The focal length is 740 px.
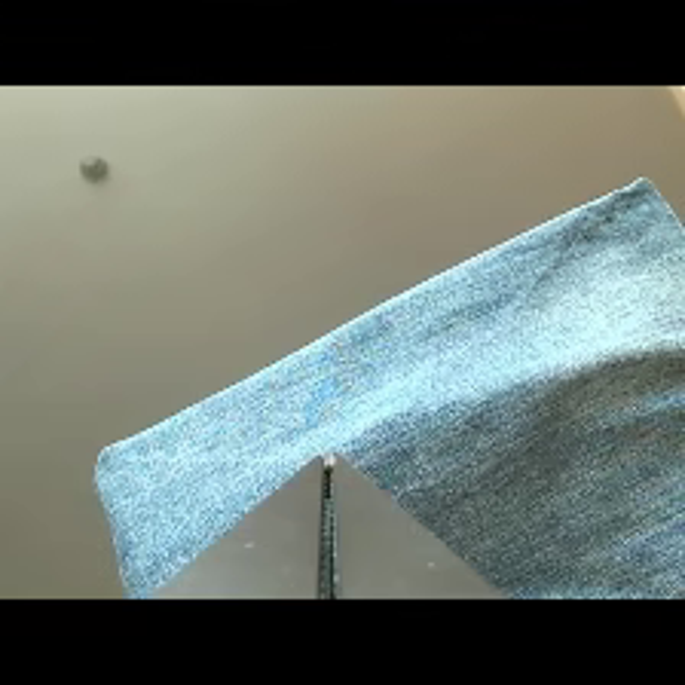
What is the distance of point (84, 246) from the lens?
45.8cm

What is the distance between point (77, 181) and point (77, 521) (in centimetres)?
21.3

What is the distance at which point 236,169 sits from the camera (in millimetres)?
475

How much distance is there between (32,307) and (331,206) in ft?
0.642

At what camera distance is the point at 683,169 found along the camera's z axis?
0.472 meters

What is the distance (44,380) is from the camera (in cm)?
43.6

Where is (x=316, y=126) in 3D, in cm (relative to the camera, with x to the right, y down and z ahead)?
(-0.2, -15.1, 48.4)

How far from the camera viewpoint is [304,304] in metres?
0.452

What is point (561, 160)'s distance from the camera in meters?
0.473

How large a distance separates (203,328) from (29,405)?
11.1cm

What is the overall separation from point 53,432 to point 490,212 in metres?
0.299

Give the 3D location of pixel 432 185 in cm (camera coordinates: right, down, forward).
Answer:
(7.3, -11.0, 47.4)

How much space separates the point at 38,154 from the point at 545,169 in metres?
0.327

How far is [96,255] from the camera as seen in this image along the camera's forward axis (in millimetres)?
457

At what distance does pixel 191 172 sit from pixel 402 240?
0.142 m

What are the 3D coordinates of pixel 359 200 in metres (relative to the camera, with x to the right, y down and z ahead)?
(0.026, -0.100, 0.471)

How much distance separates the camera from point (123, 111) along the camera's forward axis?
482 millimetres

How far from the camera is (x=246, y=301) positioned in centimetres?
45.2
